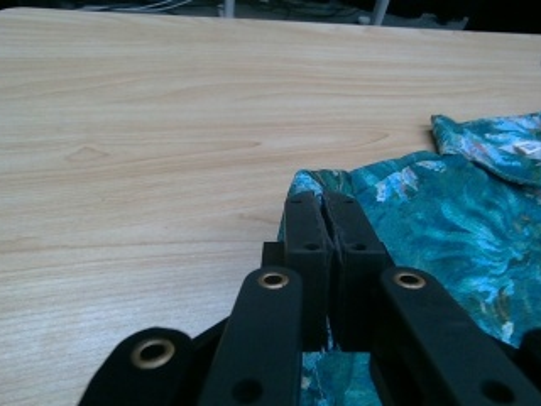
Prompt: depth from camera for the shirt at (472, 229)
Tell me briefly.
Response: The shirt at (472, 229) has a depth from the camera of 21.3cm.

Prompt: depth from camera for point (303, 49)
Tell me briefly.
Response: Point (303, 49) has a depth from the camera of 33.3cm.

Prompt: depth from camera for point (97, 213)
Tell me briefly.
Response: Point (97, 213) has a depth from the camera of 18.9cm.

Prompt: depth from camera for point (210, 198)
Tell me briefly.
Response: Point (210, 198) has a depth from the camera of 20.6cm.

